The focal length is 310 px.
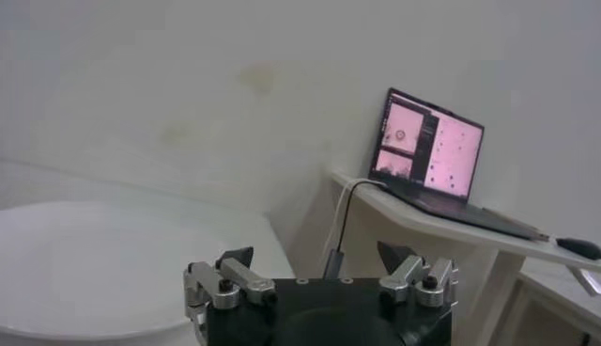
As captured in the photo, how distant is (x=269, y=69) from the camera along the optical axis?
0.736m

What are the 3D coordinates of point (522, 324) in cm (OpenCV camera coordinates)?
(82.4, 54.7, 114.7)

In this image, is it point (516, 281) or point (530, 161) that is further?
point (516, 281)

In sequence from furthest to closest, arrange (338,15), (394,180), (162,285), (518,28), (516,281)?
(516,281) → (518,28) → (394,180) → (338,15) → (162,285)

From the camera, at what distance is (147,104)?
676 millimetres

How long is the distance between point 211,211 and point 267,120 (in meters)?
0.253

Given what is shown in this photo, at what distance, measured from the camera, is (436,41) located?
0.848 metres

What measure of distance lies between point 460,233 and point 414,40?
21.55 inches

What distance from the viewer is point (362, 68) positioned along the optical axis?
80.4cm

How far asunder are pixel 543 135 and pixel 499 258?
0.436 metres

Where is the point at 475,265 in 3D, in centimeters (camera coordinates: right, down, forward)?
(55.5, 27.9, 98.7)

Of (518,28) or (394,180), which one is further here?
(518,28)

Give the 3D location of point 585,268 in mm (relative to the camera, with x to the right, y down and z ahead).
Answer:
(636, 201, 689)

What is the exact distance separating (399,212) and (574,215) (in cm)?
106.7

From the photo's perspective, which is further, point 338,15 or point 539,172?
point 539,172

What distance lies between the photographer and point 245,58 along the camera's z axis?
2.349 feet

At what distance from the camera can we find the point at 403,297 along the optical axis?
0.496 ft

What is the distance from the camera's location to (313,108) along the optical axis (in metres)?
0.788

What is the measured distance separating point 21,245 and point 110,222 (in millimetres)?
120

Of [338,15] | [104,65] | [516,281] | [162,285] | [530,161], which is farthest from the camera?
[516,281]

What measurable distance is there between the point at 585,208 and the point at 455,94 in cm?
77.5

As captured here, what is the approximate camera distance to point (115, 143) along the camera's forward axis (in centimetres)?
67.3

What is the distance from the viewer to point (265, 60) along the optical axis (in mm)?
730
